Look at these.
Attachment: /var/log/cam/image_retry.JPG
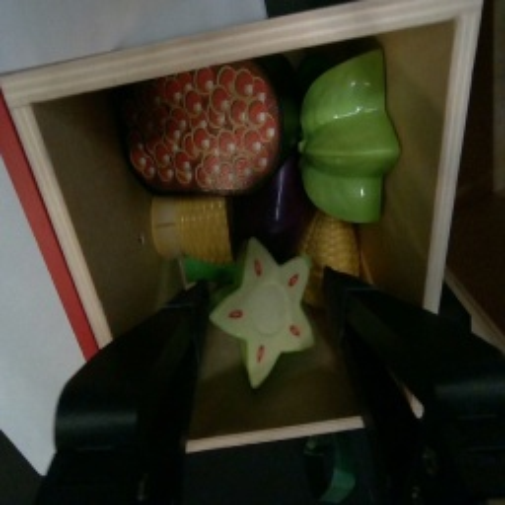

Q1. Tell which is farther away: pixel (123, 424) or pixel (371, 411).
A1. pixel (371, 411)

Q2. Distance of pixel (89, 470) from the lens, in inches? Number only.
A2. 3

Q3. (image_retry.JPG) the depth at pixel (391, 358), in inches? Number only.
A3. 4

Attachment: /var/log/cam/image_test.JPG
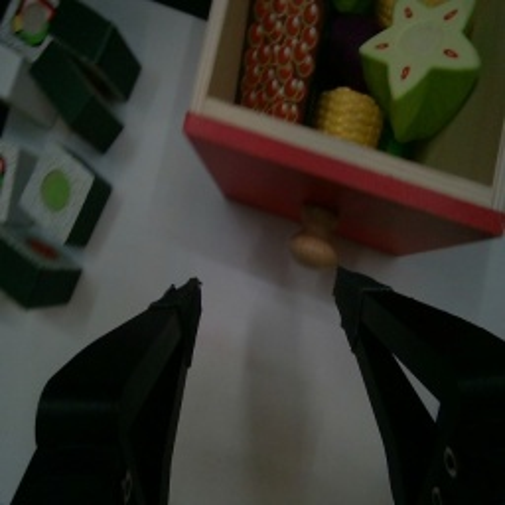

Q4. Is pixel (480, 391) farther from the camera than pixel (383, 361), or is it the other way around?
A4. pixel (383, 361)

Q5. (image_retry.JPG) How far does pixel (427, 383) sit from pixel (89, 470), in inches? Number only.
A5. 3

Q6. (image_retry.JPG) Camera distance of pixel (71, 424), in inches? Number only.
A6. 3

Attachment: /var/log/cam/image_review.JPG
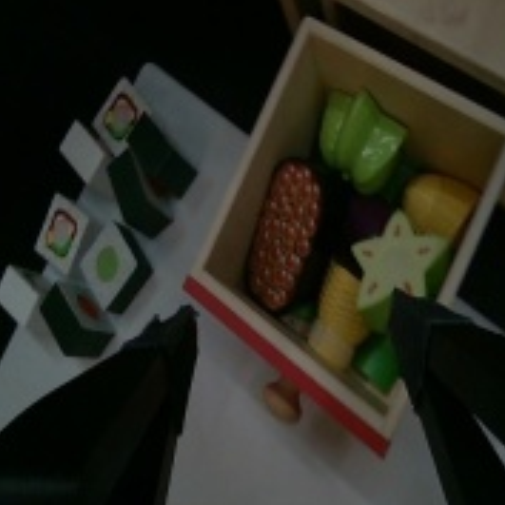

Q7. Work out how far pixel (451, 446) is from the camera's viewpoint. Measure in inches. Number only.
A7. 4

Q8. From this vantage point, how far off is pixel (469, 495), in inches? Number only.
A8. 4

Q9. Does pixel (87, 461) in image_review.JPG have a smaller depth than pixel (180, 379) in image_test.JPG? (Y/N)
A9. Y

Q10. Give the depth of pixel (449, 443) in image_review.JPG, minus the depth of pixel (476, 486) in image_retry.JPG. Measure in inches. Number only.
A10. 2

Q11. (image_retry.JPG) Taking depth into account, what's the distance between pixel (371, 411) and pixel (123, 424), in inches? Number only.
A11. 3

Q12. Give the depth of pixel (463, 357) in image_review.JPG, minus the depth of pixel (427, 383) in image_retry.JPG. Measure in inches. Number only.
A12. 1

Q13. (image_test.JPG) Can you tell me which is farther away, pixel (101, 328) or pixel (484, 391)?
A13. pixel (101, 328)

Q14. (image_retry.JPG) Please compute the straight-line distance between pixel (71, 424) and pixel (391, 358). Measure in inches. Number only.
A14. 3

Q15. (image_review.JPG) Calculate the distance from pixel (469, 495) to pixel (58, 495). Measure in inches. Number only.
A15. 4

